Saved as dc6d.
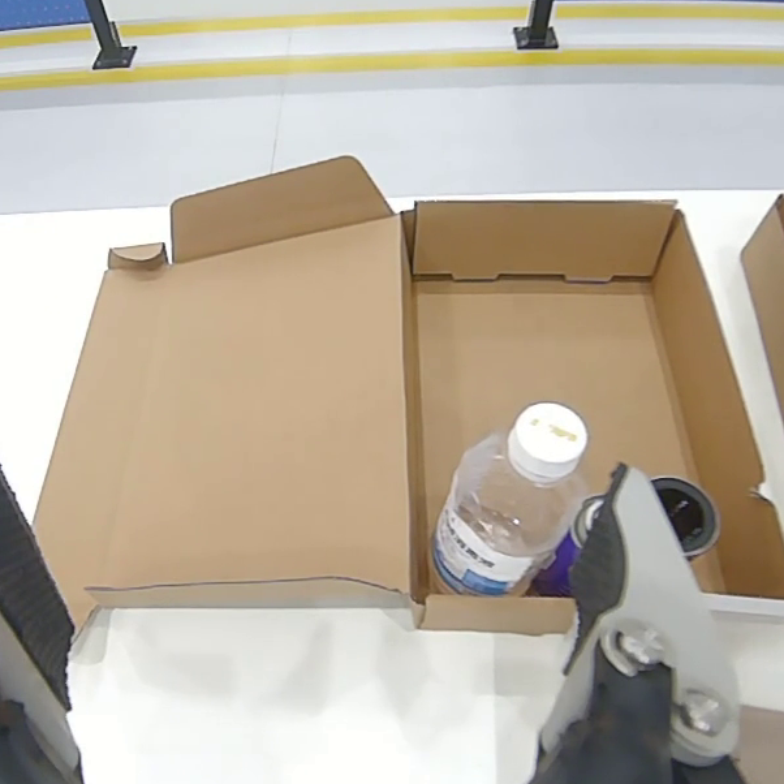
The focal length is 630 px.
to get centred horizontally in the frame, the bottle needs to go left.
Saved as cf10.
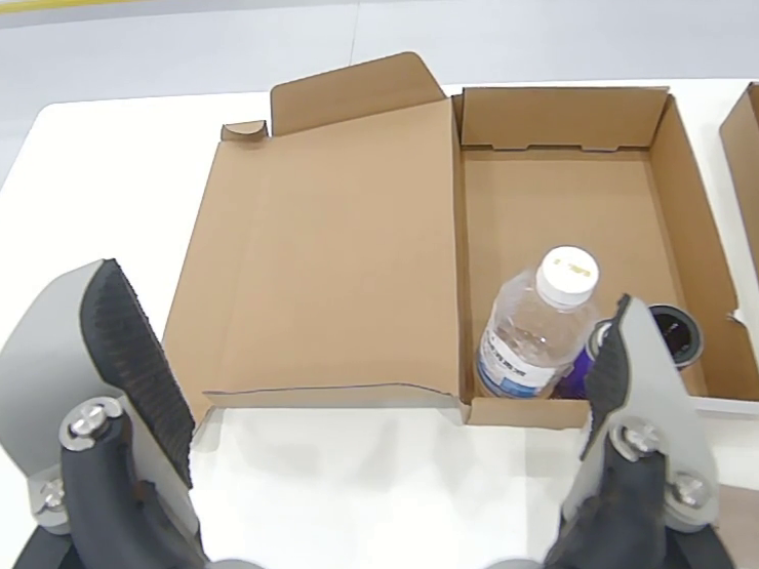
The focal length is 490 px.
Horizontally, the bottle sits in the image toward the right.
